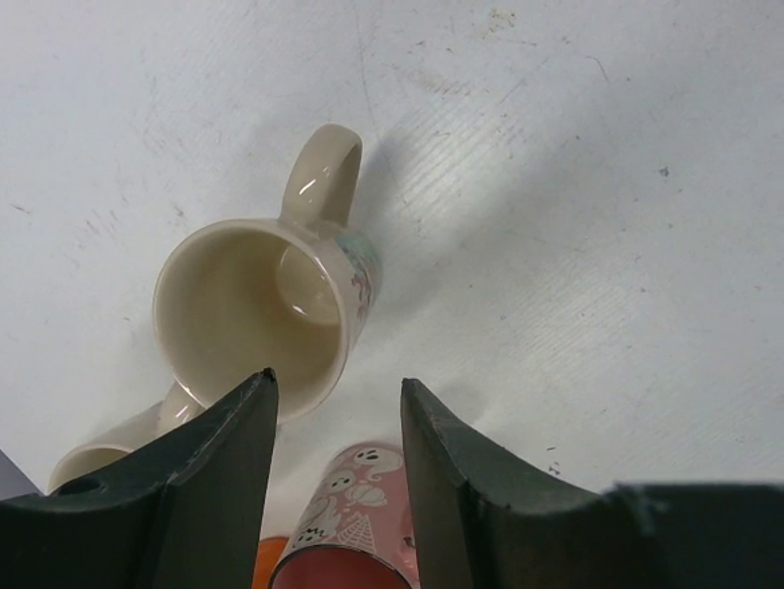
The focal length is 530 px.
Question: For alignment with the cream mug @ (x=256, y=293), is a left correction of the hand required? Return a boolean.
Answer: True

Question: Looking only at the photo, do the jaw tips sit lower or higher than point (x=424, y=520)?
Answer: Higher.

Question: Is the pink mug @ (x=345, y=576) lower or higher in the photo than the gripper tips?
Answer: Lower.

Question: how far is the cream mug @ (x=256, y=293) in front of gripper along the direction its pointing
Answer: About 13.5 centimeters.

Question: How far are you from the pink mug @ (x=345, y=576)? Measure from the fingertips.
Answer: About 25.9 centimeters.

